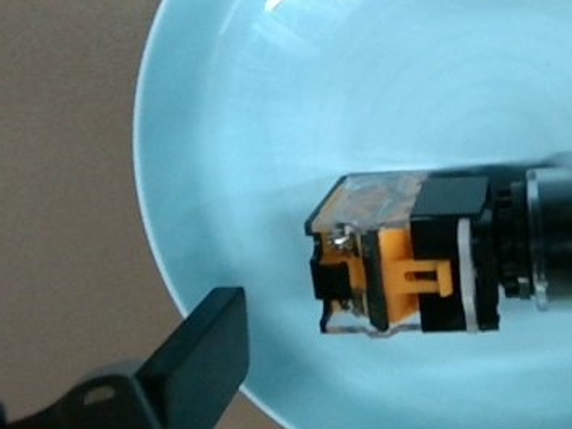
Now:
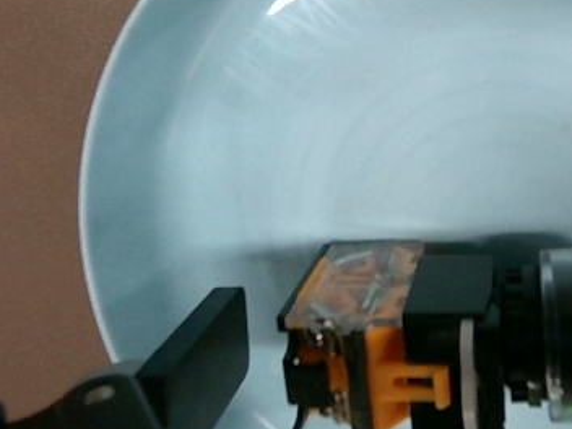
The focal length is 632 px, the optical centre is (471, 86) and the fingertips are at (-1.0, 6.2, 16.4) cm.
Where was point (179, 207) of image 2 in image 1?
[215, 156]
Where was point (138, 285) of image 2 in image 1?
[185, 215]
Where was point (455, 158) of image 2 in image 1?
[454, 97]
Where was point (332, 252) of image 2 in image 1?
[348, 181]
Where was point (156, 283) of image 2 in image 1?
[200, 214]
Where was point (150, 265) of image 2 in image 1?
[194, 200]
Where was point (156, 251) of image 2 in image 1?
[198, 189]
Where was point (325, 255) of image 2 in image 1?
[343, 183]
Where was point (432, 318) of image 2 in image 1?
[435, 219]
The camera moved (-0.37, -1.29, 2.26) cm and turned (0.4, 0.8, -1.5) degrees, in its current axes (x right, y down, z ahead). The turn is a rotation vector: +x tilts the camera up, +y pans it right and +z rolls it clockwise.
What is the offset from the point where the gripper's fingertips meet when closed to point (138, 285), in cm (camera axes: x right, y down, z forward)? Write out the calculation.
In image 1: (185, 215)
Lens distortion: small
Corrected for the turn = (185, 215) rotated by (-0.4, -0.8, 1.5) degrees = (171, 213)
Disparity in y = 213 − 285 = -72 px
Pixels from centre = 213 − 86 = 127 px
Depth = (focal length × move down − pixels from centre × move ahead) / disparity = (632 × (-1.29) − 127 × 2.26) / (-72) = (-815.28 − 287.02) / (-72) = -1102.3 / (-72) = 15.3 cm
Right of the camera = (x − centre x) × depth / focal length = (138 − 471) × 15.3 / 632 = -8.1 cm
Down from the camera = (y − centre y) × depth / focal length = (285 − 86) × 15.3 / 632 = 4.8 cm
Offset = (right, down, depth) − fingertips = (-8.1, 4.8, 15.3) − (-1.0, 6.2, 16.4) = (-7.1, -1.4, -1.1) cm
Is that point where the fingertips would close? no
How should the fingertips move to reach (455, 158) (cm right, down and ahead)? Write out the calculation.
In image 1: (454, 97)
Lens distortion: small
Corrected for the turn = (454, 97) rotated by (-0.4, -0.8, 1.5) degrees = (445, 101)
Disparity in y = 101 − 158 = -57 px
Pixels from centre = 101 − 86 = 15 px
Depth = (focal length × move down − pixels from centre × move ahead) / disparity = (632 × (-1.29) − 15 × 2.26) / (-57) = (-815.28 − 33.9) / (-57) = -849.18 / (-57) = 14.9 cm
Right of the camera = (x − centre x) × depth / focal length = (455 − 471) × 14.9 / 632 = -0.4 cm
Down from the camera = (y − centre y) × depth / focal length = (158 − 86) × 14.9 / 632 = 1.7 cm
Offset = (right, down, depth) − fingertips = (-0.4, 1.7, 14.9) − (-1.0, 6.2, 16.4) = (0.6, -4.5, -1.5) cm
Is that point where the fingertips would close? no
